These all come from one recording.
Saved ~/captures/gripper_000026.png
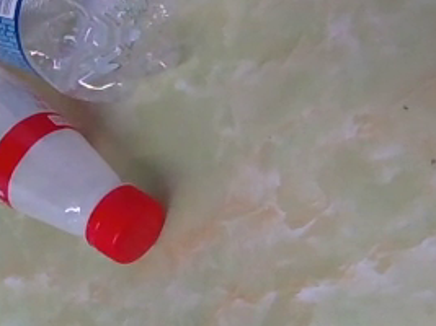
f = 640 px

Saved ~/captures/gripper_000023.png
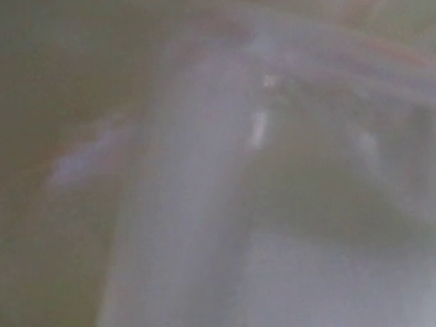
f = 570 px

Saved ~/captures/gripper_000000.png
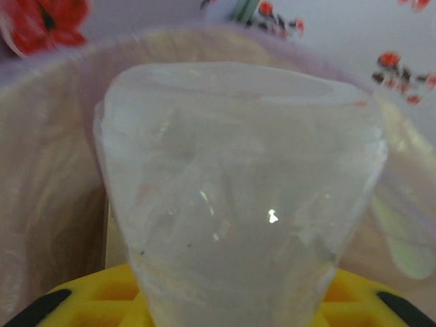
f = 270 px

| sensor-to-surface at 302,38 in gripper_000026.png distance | 254 mm |
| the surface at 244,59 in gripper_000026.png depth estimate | 272 mm |
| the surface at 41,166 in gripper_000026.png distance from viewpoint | 288 mm |
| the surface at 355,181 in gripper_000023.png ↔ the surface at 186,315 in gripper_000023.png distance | 34 mm |
